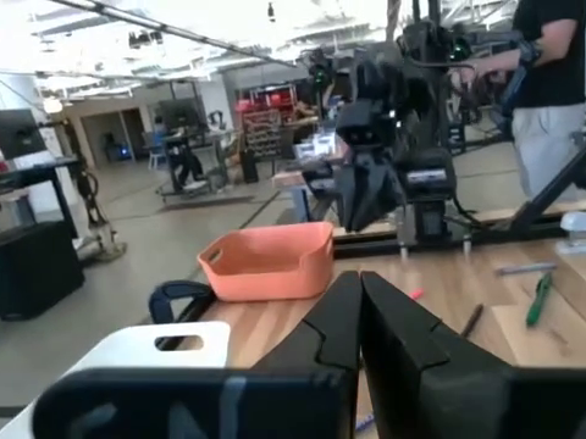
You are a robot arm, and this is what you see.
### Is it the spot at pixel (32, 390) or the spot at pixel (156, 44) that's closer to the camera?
The spot at pixel (32, 390).

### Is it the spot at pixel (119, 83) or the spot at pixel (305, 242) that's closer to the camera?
The spot at pixel (305, 242).

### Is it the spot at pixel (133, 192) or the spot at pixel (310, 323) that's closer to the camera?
The spot at pixel (310, 323).

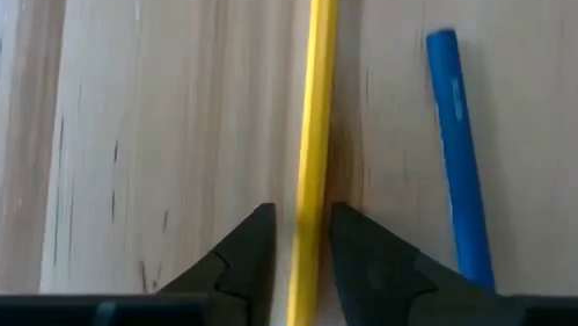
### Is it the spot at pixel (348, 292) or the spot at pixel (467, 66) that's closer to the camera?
The spot at pixel (348, 292).

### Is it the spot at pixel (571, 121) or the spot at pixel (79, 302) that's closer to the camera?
The spot at pixel (79, 302).

